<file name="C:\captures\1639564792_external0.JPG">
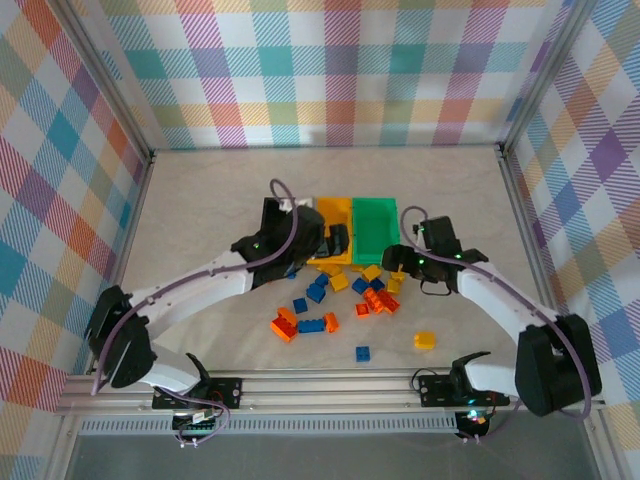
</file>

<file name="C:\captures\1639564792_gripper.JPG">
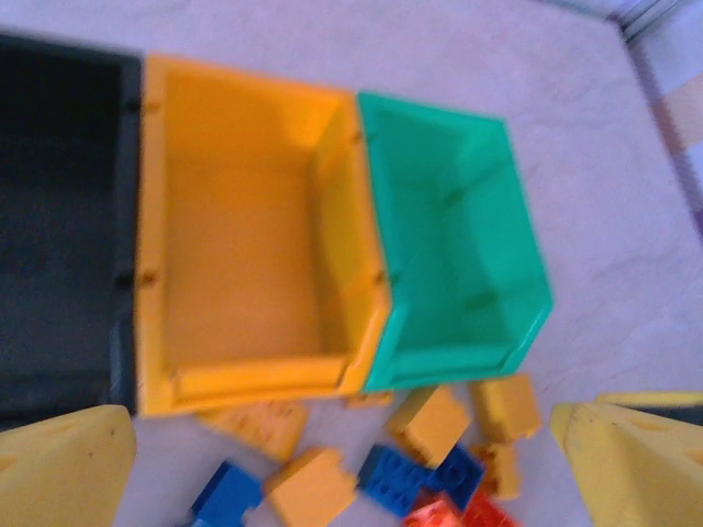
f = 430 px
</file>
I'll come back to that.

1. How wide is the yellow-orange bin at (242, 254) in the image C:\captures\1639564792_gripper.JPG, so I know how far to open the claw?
0.120 m
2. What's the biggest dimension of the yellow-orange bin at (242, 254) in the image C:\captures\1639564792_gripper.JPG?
0.180 m
